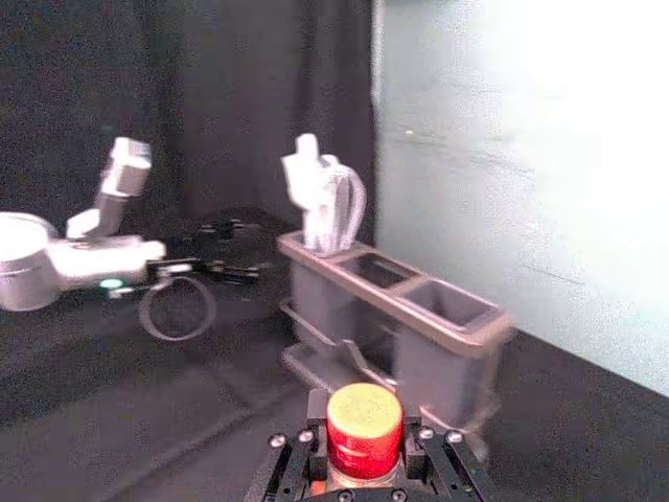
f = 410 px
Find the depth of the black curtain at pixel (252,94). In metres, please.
0.898 meters
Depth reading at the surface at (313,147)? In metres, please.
0.419 meters
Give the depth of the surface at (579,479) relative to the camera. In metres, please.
0.363 meters
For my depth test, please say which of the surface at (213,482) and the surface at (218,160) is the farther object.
The surface at (218,160)
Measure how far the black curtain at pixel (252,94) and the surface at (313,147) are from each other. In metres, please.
0.557 meters
